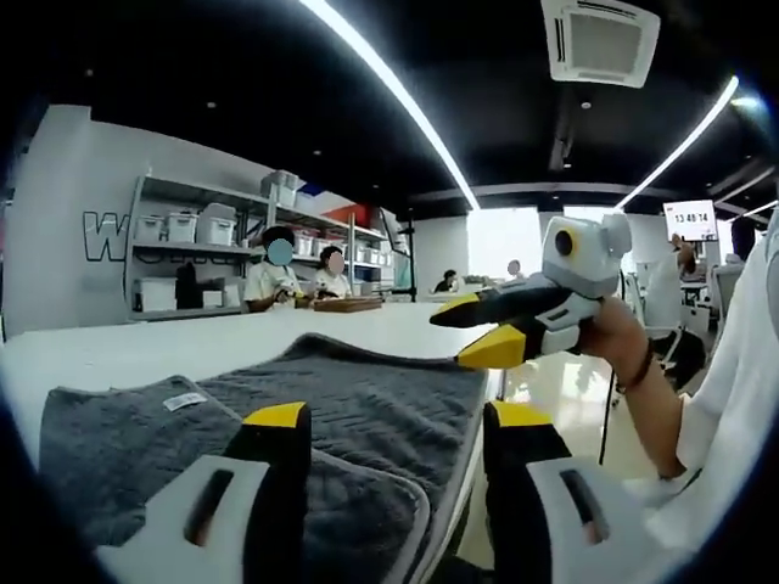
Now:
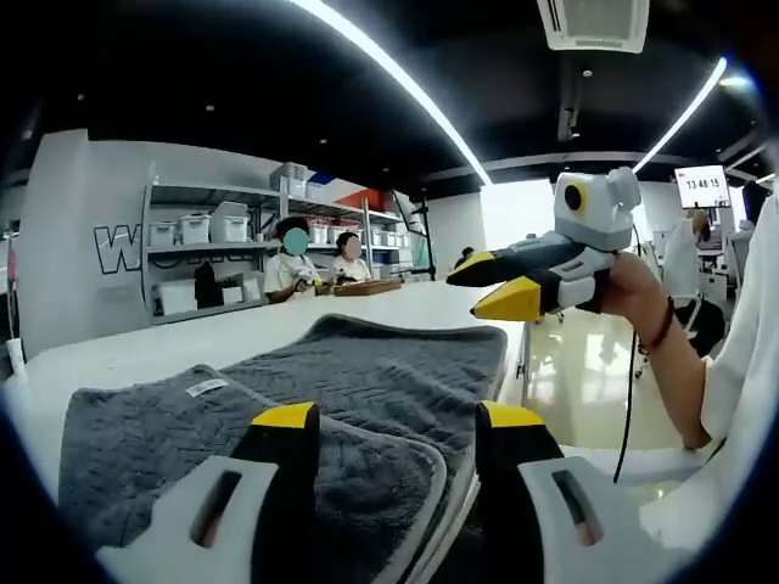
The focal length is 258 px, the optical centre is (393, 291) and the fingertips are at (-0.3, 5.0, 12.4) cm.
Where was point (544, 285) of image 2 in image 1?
[529, 334]
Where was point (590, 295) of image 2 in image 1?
[574, 343]
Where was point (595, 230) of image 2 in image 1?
[583, 277]
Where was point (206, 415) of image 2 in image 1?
[185, 432]
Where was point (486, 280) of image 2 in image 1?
[469, 322]
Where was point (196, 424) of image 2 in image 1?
[175, 441]
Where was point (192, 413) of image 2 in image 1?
[171, 428]
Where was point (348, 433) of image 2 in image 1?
[329, 464]
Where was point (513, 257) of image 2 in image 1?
[497, 300]
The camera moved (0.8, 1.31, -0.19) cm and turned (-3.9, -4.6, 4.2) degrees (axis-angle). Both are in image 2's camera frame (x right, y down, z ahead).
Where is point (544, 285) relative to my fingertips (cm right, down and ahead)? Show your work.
In image 1: (529, 334)
Lens distortion: too large to triangulate
Estimated depth ≈ 15.5 cm
Right of the camera ≈ 10.4 cm
Down from the camera ≈ -0.4 cm
From the fingertips = (right, down, depth) - fingertips = (10.4, -0.4, 15.5) - (-0.3, 5.0, 12.4) = (10.7, -5.4, 3.1) cm
Between the fingers? no
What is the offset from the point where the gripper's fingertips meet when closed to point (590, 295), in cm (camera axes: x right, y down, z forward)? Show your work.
In image 1: (574, 343)
Lens distortion: too large to triangulate
Estimated depth ≈ 16.1 cm
Right of the camera ≈ 15.8 cm
Down from the camera ≈ 0.3 cm
From the fingertips = (right, down, depth) - fingertips = (15.8, 0.3, 16.1) - (-0.3, 5.0, 12.4) = (16.1, -4.7, 3.7) cm
Between the fingers? no
